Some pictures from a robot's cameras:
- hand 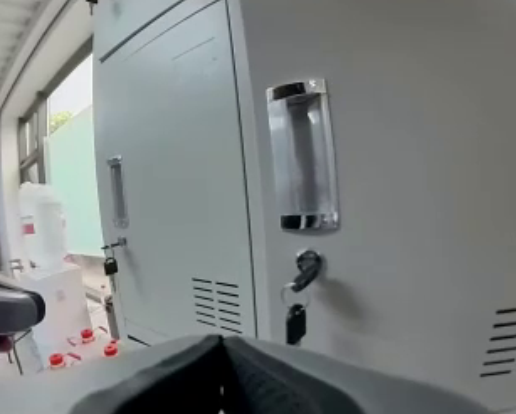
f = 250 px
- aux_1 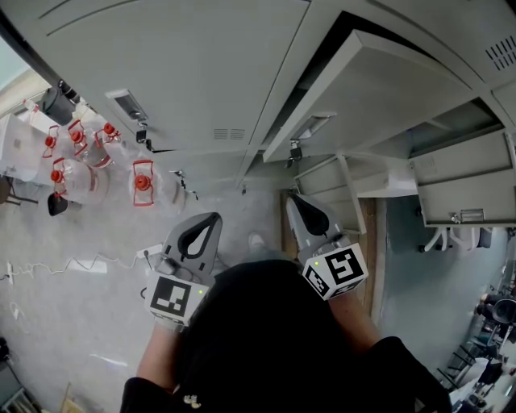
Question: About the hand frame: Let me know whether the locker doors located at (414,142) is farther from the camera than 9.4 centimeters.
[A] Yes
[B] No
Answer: A

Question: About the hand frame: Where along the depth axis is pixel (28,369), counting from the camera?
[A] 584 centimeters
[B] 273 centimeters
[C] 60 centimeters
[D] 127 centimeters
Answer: D

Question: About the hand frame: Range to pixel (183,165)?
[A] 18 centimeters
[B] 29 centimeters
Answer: B

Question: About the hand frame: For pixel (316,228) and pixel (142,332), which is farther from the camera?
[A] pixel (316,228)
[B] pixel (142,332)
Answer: B

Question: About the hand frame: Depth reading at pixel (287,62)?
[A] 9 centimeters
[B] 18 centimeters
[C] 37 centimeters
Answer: B

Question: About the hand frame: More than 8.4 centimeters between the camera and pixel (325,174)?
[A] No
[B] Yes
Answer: B

